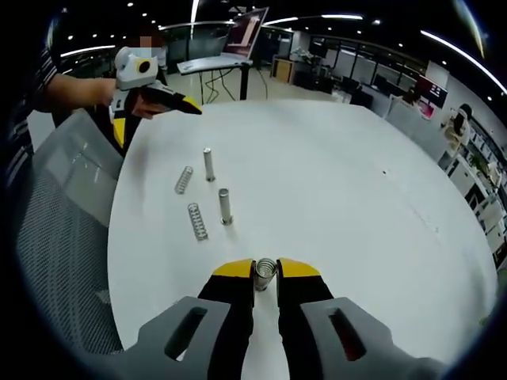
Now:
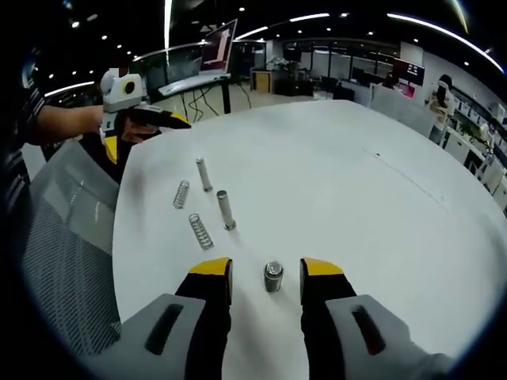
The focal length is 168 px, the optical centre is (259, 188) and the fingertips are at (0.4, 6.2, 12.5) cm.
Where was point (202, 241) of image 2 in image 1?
[198, 232]
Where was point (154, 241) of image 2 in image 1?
[151, 224]
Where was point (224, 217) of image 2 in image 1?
[222, 211]
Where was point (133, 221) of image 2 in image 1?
[133, 200]
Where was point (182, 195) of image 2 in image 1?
[184, 181]
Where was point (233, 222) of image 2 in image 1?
[230, 217]
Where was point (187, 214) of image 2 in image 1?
[187, 201]
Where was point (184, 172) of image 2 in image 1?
[189, 156]
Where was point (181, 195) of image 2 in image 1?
[184, 181]
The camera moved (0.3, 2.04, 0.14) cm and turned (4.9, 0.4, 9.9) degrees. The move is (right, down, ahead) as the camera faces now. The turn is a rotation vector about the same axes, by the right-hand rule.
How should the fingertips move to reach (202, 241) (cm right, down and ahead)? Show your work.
Match in image 1: (198, 232)
Lens distortion: small
With the camera's turn undone = (198, 232) rotated by (-4.9, -0.4, -9.9) degrees = (205, 258)
Shift in y = 258 - 241 = 17 px
Pixels from centre = 258 - 188 = 70 px
Depth = (focal length × move down - pixels from centre × move ahead) / shift = (168 × 2.04 - 70 × 0.14) / 17 = (342.72 - 9.8) / 17 = 332.92 / 17 = 19.6 cm
Right of the camera ≈ -7.2 cm
Down from the camera ≈ 6.7 cm
Offset = (right, down, depth) - fingertips = (-7.2, 6.7, 19.6) - (0.4, 6.2, 12.5) = (-7.6, 0.5, 7.1) cm
Would the fingertips close on that exact spot? no
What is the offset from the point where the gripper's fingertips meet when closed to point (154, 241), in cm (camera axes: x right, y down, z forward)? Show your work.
Match in image 1: (151, 224)
Lens distortion: significant, but it mostly cancels in the depth
With the camera's turn undone = (151, 224) rotated by (-4.9, -0.4, -9.9) degrees = (156, 258)
Shift in y = 258 - 241 = 17 px
Pixels from centre = 258 - 188 = 70 px
Depth = (focal length × move down - pixels from centre × move ahead) / shift = (168 × 2.04 - 70 × 0.14) / 17 = (342.72 - 9.8) / 17 = 332.92 / 17 = 19.6 cm
Right of the camera ≈ -15.0 cm
Down from the camera ≈ 7.5 cm
Offset = (right, down, depth) - fingertips = (-15.0, 7.5, 19.6) - (0.4, 6.2, 12.5) = (-15.4, 1.3, 7.1) cm
Would the fingertips close on that exact spot? no
